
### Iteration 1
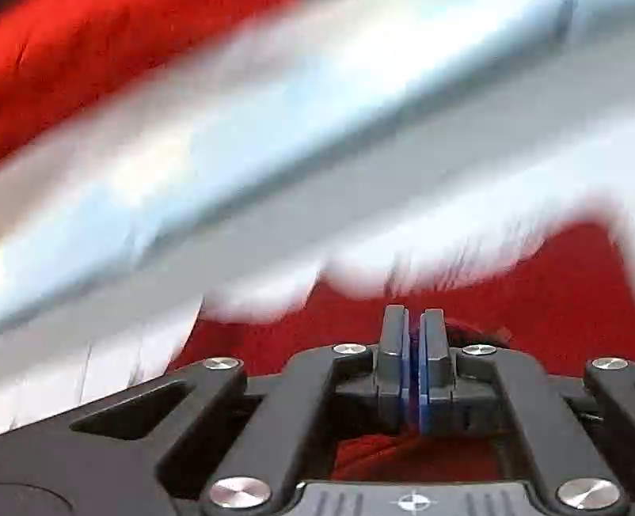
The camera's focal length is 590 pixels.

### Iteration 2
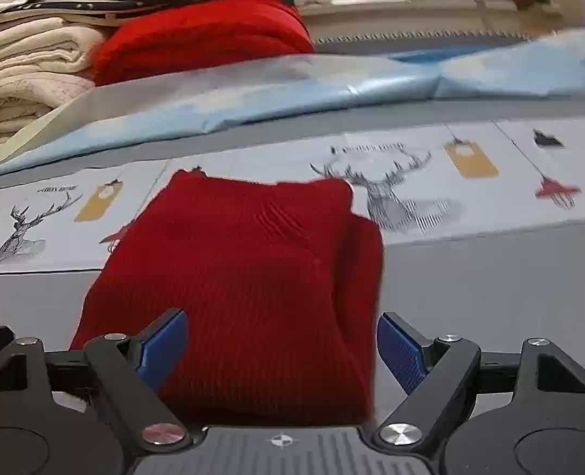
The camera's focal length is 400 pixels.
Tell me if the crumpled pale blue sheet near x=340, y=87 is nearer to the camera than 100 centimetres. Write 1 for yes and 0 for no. 1
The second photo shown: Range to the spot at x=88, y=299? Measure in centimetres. 33.1 centimetres.
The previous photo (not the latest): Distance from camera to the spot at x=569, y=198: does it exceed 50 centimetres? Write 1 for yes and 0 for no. 0
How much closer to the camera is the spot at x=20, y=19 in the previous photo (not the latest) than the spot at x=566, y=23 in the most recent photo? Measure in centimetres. 49.0 centimetres.
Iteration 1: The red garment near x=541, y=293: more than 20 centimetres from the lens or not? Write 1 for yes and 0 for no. 1
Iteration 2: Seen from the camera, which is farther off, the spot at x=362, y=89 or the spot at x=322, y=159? The spot at x=362, y=89.
